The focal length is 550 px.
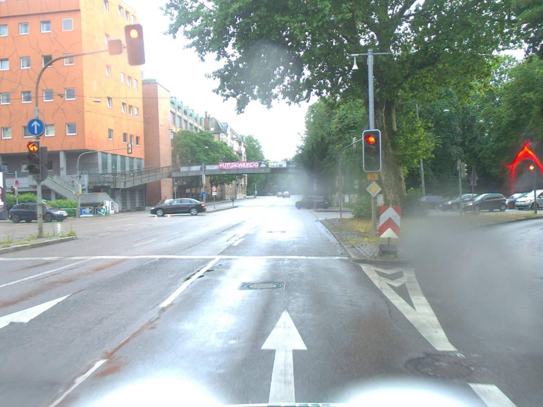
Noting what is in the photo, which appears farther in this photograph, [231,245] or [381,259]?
[231,245]

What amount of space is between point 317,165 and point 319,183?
2.44 m

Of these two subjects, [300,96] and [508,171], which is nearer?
[300,96]

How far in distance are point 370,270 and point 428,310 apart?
3859 millimetres

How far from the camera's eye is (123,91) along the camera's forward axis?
7551 centimetres

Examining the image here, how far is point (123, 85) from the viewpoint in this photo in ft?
248

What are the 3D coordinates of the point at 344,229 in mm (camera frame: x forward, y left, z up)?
(22467, -3007, -1000)

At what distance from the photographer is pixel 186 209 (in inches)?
1824

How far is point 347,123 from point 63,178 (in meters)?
34.5

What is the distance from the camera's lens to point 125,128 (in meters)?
76.0

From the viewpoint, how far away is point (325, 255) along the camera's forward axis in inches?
564

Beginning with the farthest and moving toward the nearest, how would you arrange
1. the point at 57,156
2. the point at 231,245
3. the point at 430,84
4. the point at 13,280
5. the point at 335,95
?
the point at 57,156 > the point at 335,95 > the point at 430,84 > the point at 231,245 > the point at 13,280

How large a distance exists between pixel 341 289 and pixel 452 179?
64.7 m

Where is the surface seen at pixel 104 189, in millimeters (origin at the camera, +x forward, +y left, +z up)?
(69590, 21094, 1669)

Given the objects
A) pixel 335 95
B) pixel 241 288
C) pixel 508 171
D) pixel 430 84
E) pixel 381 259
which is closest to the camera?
pixel 241 288

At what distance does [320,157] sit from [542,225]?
1844 inches

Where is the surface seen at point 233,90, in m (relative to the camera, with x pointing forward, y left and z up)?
(25.60, 1.77, 5.04)

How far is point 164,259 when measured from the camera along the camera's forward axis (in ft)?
43.1

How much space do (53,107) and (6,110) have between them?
19.4 feet

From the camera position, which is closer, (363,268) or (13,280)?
(13,280)

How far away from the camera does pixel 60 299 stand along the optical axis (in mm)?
8163

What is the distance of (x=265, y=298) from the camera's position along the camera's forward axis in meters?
8.25

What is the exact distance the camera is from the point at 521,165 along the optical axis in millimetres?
63374
